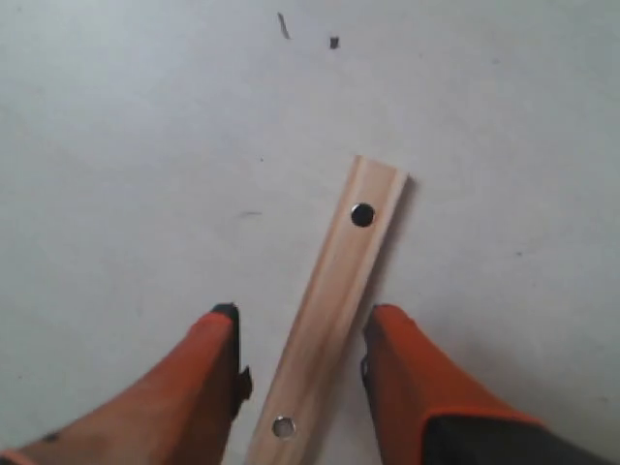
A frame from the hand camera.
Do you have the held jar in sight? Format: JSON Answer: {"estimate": false}
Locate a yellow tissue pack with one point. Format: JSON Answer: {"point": null}
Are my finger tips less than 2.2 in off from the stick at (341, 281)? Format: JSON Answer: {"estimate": true}
